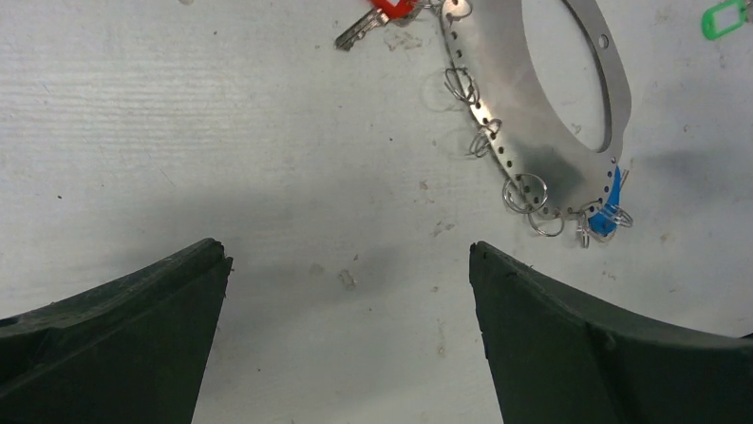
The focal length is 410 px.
Suppose the planner mirrors the frame horizontally. Which side, left or right, holds the green tag at pixel (724, 17)?
Answer: left
In a left-right mirrored copy of this photo, which side shows the green tag at pixel (724, 17), right or left?
Answer: left
